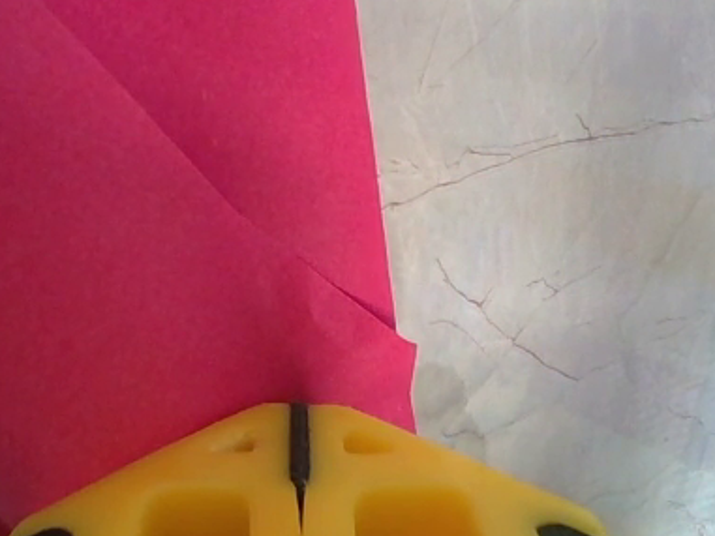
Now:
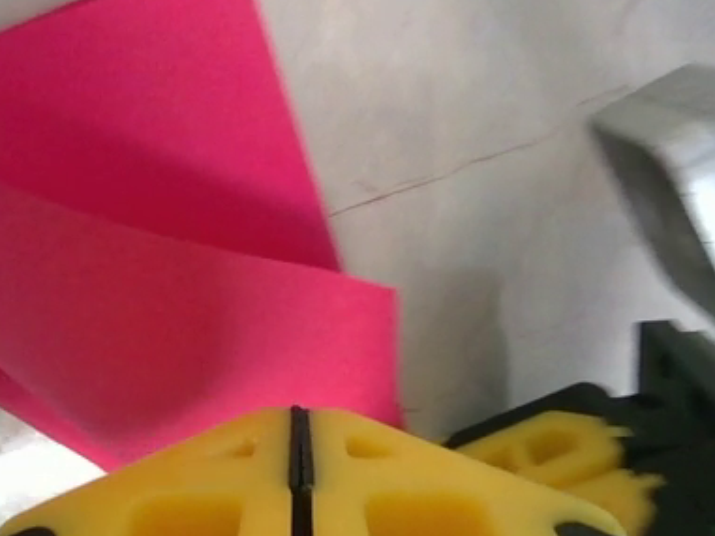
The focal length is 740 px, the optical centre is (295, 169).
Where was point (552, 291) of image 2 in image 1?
[692, 276]
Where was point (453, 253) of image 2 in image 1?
[634, 211]
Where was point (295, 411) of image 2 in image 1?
on the gripper
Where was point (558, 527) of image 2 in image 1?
on the gripper
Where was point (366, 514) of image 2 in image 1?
on the gripper
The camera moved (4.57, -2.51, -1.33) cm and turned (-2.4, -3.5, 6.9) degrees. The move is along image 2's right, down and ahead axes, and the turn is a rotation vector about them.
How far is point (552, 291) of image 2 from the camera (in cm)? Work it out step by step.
In image 1: (692, 276)
Lens distortion: small
With the camera's turn undone = (692, 276) rotated by (2.4, 3.5, -6.9) degrees = (759, 195)
Disparity in x = 759 - 552 = 207 px
Pixels from centre = 759 - 295 = 464 px
Depth = (focal length * move right - pixels from centre * move ahead) / disparity = (740 * 4.57 - 464 * (-1.33)) / 207 = (3381.8 - (-617.12)) / 207 = 3998.92 / 207 = 19.3 cm
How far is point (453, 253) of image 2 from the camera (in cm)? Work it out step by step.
In image 1: (634, 211)
Lens distortion: small
With the camera's turn undone = (634, 211) rotated by (2.4, 3.5, -6.9) degrees = (691, 136)
Disparity in x = 691 - 453 = 238 px
Pixels from centre = 691 - 295 = 396 px
Depth = (focal length * move right - pixels from centre * move ahead) / disparity = (740 * 4.57 - 396 * (-1.33)) / 238 = (3381.8 - (-526.68)) / 238 = 3908.48 / 238 = 16.4 cm
